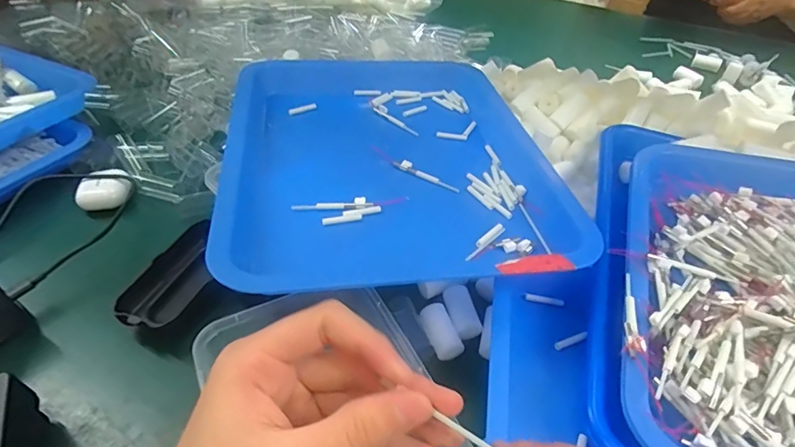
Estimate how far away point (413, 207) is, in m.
0.405
